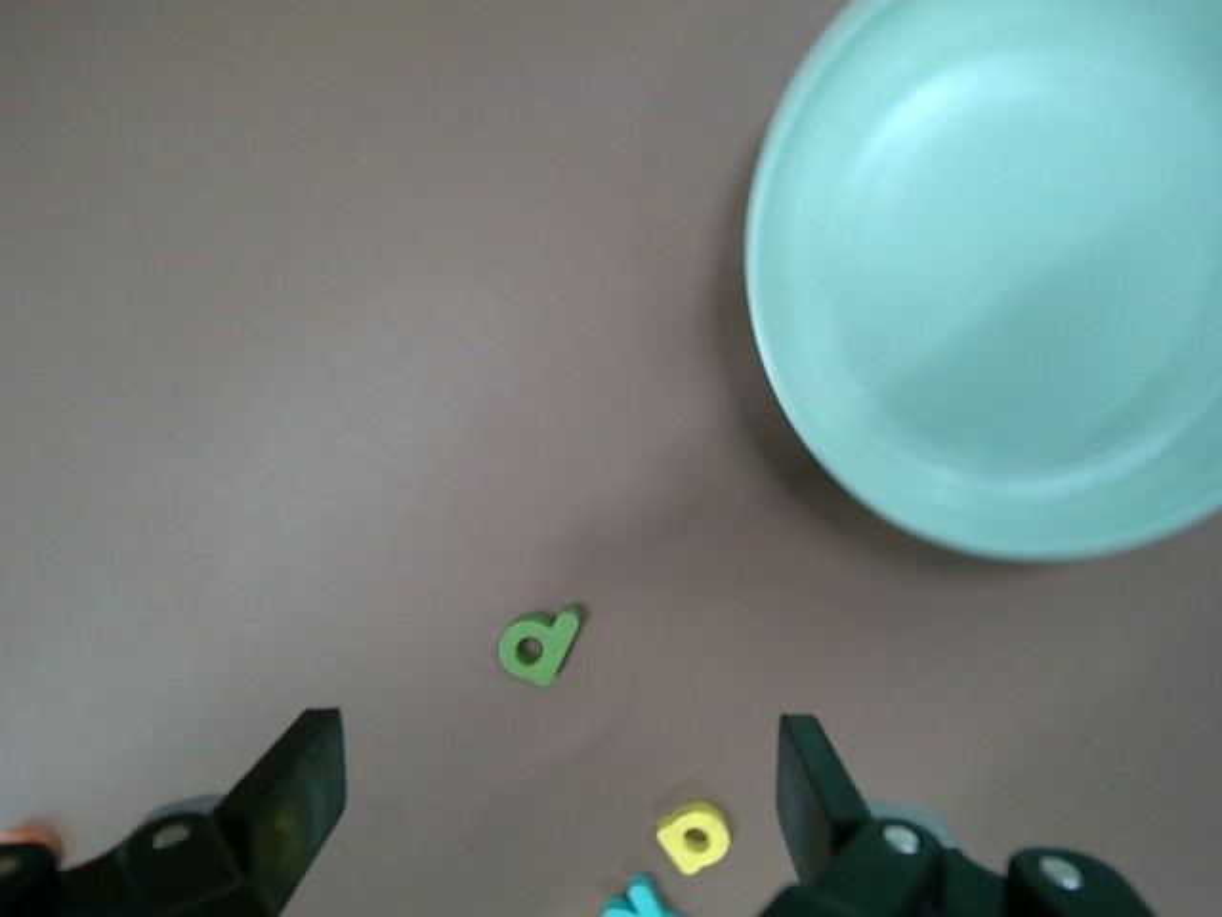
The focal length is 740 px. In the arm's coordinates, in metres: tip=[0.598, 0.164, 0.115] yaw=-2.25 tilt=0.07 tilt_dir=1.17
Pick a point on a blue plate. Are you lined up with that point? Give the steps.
Blue plate: pixel (986, 214)
Where the gripper would land: (606, 576)
Error right in the image ≈ 0.129 m
Error up in the image ≈ 0.128 m
Image right, in the arm's axes = (cos(yaw), sin(yaw)) = (cos(-2.25), sin(-2.25)) = (-0.628, -0.778)
Image up, in the arm's axes = (-sin(yaw), cos(yaw)) = (0.778, -0.628)
Move = error right * image right + error up * image up = 0.129 * (-0.628, -0.778) + 0.128 * (0.778, -0.628) = (0.019, -0.181) m
New position = tip + move = (0.598, 0.164) + (0.019, -0.181) = (0.617, -0.017) m
Length of the move = sqrt(0.019^2 + (-0.181)^2) = 0.182 m
Lined up (within 0.02 m)? 0.182 >= 0.02, so no
